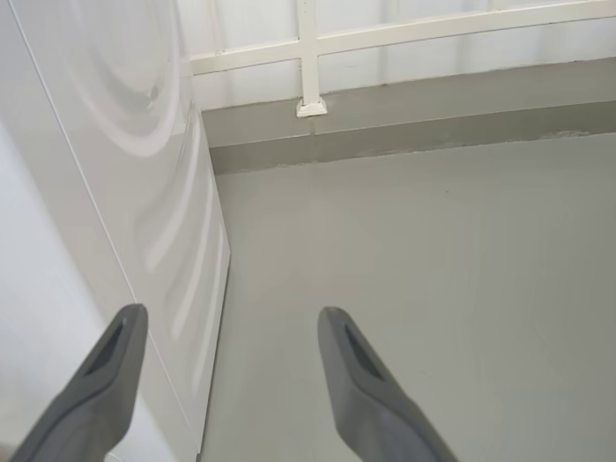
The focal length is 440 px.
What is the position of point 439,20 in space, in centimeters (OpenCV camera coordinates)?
(26.8, -43.8, 99.0)

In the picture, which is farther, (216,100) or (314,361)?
(216,100)

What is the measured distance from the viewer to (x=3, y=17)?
0.195m

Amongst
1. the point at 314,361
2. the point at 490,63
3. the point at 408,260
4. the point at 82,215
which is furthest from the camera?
the point at 490,63

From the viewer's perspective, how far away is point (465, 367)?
574 millimetres

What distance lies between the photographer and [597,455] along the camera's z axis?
0.480 m

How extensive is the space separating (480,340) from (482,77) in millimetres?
778

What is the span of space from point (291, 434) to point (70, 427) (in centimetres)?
48.7

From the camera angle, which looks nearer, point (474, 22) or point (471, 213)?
point (471, 213)

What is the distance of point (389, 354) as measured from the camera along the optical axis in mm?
594

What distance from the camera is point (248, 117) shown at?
1107 mm

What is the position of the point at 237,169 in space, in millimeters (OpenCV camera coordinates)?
(-168, -145, 1039)

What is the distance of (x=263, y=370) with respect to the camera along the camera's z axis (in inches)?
22.89

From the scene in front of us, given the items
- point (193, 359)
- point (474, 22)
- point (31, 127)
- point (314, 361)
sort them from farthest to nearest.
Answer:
1. point (474, 22)
2. point (314, 361)
3. point (193, 359)
4. point (31, 127)

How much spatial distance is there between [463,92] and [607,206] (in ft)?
1.374

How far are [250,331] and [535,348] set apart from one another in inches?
14.29

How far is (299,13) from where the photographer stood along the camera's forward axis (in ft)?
3.092

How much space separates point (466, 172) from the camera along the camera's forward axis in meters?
0.959

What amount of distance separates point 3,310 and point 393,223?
678mm

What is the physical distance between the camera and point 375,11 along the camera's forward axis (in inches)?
39.27

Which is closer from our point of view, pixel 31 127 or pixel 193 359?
pixel 31 127

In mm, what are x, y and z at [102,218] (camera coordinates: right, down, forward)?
(-142, -9, 285)

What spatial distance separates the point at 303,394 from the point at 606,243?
523 mm
